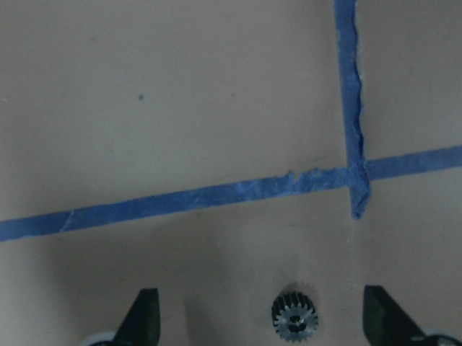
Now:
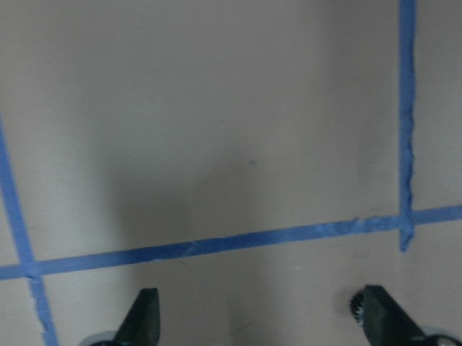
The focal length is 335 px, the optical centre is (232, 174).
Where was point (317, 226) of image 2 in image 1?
[238, 185]
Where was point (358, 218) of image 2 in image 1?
[292, 173]
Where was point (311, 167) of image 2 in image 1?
[222, 103]
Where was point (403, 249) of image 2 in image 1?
[358, 215]
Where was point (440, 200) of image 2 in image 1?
[404, 144]
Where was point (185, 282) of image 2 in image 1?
[67, 266]
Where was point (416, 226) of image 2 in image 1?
[372, 182]
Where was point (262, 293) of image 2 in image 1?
[170, 279]
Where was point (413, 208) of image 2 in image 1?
[367, 157]
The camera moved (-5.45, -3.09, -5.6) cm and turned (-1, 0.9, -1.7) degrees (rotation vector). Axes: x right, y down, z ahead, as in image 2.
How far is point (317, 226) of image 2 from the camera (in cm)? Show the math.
In image 1: (238, 185)
Lens distortion: small
With the camera's turn undone = (238, 185) rotated by (1, -0.9, 1.7) degrees = (232, 179)
Parallax in x = 232 - 317 = -85 px
Pixels from centre = 232 - 232 = 0 px
Depth = (focal length * move right - pixels from centre * move ahead) / parallax = (335 * (-5.45) - 0 * (-5.6)) / (-85) = (-1825.75 - 0) / (-85) = -1825.75 / (-85) = 21.5 cm
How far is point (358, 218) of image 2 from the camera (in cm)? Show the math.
In image 1: (292, 173)
Lens distortion: small
With the camera's turn undone = (292, 173) rotated by (1, -0.9, 1.7) degrees = (287, 169)
Parallax in x = 287 - 358 = -71 px
Pixels from centre = 287 - 232 = 55 px
Depth = (focal length * move right - pixels from centre * move ahead) / parallax = (335 * (-5.45) - 55 * (-5.6)) / (-71) = (-1825.75 - (-308)) / (-71) = -1517.75 / (-71) = 21.4 cm
